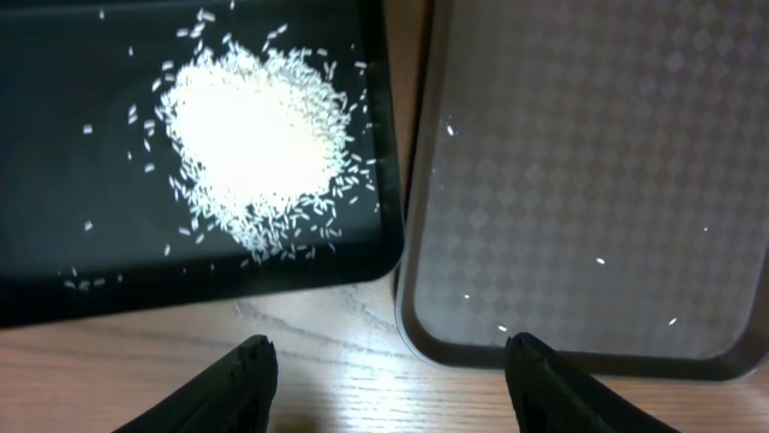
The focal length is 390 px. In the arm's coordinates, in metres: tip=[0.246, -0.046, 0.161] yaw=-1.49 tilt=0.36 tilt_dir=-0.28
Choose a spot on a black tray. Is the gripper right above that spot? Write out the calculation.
Black tray: pixel (73, 79)
Where the gripper would land: (352, 236)
Gap right in the picture ~ -0.166 m
Gap up in the picture ~ 0.098 m
Picture right, in the arm's axes = (cos(yaw), sin(yaw)) = (cos(-1.49), sin(-1.49)) = (0.081, -0.997)
Picture up, in the arm's axes = (-sin(yaw), cos(yaw)) = (0.997, 0.081)
Move = gap right * picture right + gap up * picture up = -0.166 * (0.081, -0.997) + 0.098 * (0.997, 0.081) = (0.084, 0.173) m
Target = tip + move = (0.246, -0.046) + (0.084, 0.173) = (0.330, 0.127) m
Distance to move = sqrt(0.084**2 + 0.173**2) = 0.192 m
Lined up (within 0.02 m)? 0.192 >= 0.02, so no
